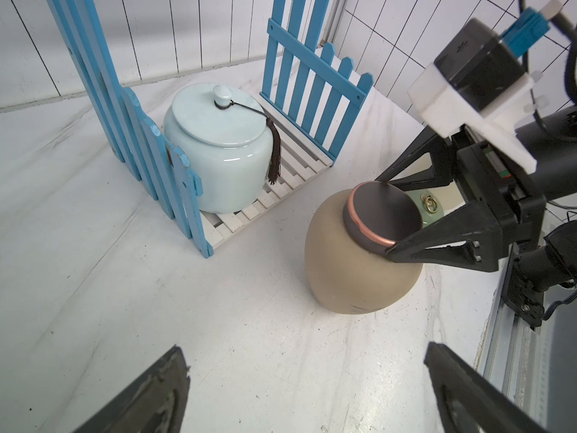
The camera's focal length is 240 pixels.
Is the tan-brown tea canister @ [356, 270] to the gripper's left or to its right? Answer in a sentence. From the hand's current position, the tan-brown tea canister @ [356, 270] is to the right.
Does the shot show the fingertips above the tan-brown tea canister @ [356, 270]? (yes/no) No.
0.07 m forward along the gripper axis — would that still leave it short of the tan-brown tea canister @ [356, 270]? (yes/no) yes
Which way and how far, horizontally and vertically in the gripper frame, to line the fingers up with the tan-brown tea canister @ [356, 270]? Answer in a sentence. The alignment correction needed for the tan-brown tea canister @ [356, 270] in the end effector's frame is 0.047 m right and 0.045 m down.
